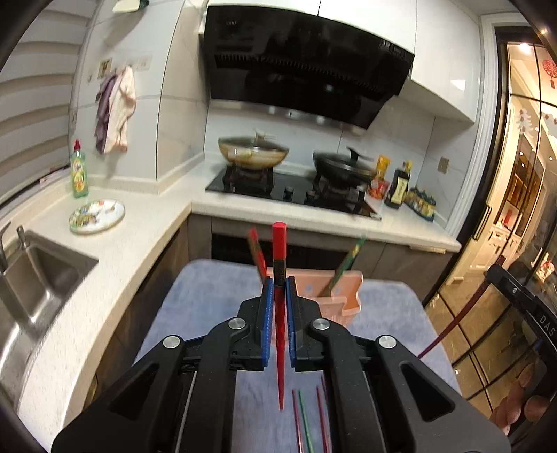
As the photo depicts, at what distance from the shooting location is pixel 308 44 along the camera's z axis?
62.3cm

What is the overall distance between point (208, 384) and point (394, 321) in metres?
0.56

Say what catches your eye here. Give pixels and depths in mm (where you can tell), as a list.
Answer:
- pink holder (343, 296)
- grey mat (209, 300): 444 mm
- red chopstick (279, 251): 122 mm

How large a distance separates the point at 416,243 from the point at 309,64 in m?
0.90

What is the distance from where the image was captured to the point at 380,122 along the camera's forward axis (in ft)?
3.63

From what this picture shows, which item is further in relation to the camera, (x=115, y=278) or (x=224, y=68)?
(x=224, y=68)

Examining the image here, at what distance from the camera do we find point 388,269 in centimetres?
89.9

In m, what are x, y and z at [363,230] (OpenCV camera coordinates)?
(0.324, 0.018, 0.775)

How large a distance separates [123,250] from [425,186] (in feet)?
5.28

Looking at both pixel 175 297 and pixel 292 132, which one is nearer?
pixel 175 297

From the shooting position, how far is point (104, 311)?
0.27 meters

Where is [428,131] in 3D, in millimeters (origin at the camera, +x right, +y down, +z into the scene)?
(1032, -654, 1110)

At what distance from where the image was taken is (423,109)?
1.04 m

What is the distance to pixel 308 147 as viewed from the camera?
1.19 m

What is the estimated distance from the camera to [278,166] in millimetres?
1219

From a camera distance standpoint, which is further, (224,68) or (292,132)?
(292,132)

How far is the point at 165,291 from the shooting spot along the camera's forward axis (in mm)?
578

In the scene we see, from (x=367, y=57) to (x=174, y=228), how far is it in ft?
3.20
